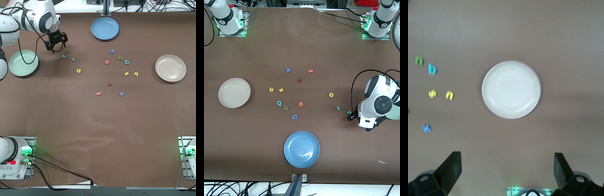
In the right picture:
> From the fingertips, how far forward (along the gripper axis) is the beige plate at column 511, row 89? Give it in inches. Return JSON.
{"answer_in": 15.8}
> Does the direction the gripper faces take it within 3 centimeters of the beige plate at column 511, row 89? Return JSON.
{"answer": false}
